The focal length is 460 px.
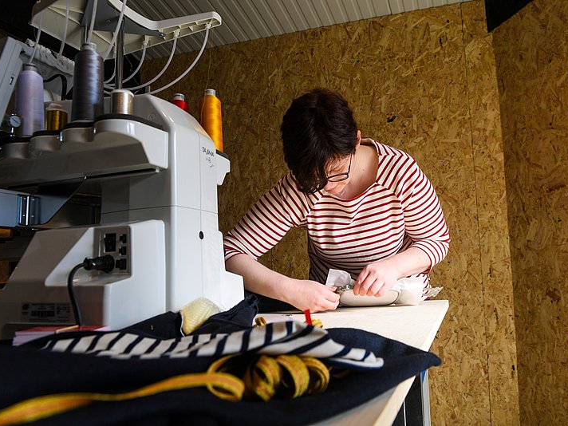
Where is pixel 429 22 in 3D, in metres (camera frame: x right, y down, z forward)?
(0.99, -1.29, 3.11)

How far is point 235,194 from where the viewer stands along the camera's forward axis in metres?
3.46

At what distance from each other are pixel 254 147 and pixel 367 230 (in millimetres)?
2076

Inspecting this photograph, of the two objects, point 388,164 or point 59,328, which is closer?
point 59,328

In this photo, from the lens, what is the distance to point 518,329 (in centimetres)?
265

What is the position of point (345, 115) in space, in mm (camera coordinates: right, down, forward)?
(170, -272, 1276)

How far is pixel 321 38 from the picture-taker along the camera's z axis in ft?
11.1

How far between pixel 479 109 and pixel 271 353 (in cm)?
288

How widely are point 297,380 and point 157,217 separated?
22.4 inches

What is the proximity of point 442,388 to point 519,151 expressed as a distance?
150cm

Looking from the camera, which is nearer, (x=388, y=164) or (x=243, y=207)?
(x=388, y=164)

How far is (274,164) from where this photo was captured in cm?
339

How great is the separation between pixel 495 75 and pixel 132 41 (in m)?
2.33

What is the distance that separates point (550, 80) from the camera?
8.25ft

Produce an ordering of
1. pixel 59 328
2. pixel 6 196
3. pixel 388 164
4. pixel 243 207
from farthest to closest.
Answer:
pixel 243 207 → pixel 388 164 → pixel 6 196 → pixel 59 328

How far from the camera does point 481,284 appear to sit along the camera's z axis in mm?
2789

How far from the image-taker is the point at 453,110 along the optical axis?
9.75 feet

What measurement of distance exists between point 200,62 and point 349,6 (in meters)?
1.28

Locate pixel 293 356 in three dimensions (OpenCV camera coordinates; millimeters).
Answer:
(9, 135, 433)

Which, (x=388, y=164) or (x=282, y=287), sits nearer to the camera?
(x=282, y=287)

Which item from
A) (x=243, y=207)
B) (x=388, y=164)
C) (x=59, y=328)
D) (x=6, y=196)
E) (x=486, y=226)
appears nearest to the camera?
(x=59, y=328)

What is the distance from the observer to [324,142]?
4.05 feet

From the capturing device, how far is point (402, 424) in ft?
3.90
